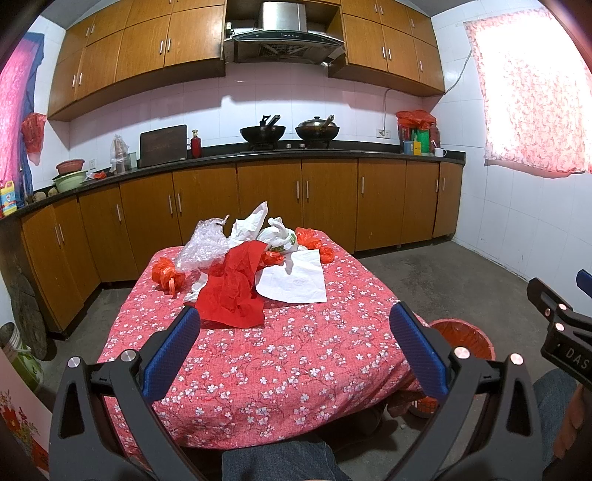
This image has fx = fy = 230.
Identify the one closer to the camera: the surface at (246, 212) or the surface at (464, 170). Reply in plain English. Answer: The surface at (246, 212) is nearer the lens.
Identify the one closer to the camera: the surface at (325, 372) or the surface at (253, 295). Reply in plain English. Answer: The surface at (325, 372) is nearer the lens.
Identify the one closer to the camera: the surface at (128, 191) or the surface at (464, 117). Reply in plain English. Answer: The surface at (128, 191) is nearer the lens.
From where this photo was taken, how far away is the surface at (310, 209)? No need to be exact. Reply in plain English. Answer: 1.4m, roughly.
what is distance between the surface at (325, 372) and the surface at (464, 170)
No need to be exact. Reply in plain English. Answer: I'd say 2.2m.
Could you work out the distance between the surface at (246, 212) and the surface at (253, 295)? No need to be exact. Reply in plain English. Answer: The distance is about 1.0m.
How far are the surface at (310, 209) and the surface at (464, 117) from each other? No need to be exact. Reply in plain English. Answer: Somewhere around 1.7m.
